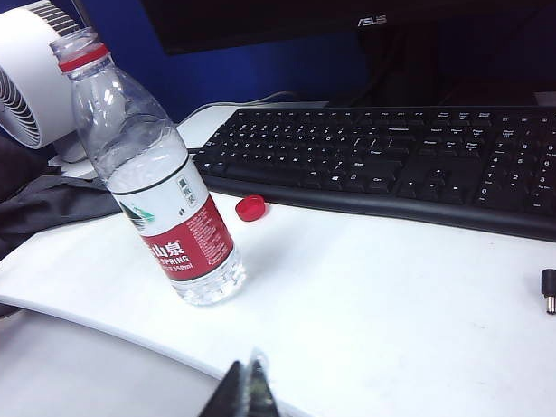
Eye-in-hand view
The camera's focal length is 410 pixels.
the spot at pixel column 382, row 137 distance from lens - 436 millimeters
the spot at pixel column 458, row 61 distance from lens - 511 millimeters
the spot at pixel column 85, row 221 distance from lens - 545 millimeters
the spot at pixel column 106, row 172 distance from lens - 277 millimeters
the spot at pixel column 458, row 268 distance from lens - 315 millimeters
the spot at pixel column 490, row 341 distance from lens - 264 millimeters
